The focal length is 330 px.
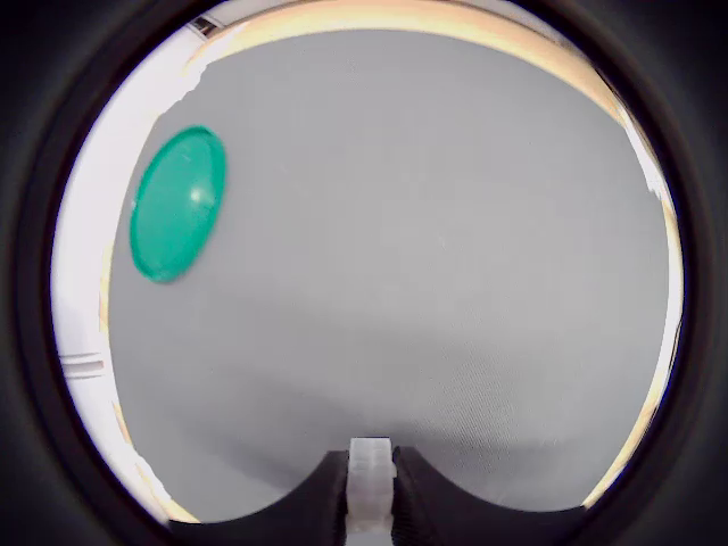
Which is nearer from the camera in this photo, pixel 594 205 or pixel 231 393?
pixel 594 205

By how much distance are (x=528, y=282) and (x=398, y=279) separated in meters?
0.05

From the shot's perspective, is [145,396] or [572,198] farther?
[145,396]

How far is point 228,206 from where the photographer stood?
125 mm

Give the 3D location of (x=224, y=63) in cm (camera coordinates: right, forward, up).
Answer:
(-10.2, 13.6, 15.6)

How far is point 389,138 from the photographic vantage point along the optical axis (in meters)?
0.11

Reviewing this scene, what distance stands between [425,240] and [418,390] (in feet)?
0.17

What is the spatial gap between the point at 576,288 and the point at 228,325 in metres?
0.14

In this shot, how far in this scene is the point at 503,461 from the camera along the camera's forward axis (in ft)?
0.33

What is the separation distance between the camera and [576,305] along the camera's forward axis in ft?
0.32

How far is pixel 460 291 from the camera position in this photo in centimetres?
10.7

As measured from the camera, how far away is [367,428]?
0.367ft

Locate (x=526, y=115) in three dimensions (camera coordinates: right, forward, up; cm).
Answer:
(7.0, 10.1, 7.4)

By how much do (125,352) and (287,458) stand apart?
0.455 ft

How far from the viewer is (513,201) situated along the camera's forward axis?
0.340ft

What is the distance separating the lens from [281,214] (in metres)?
0.12
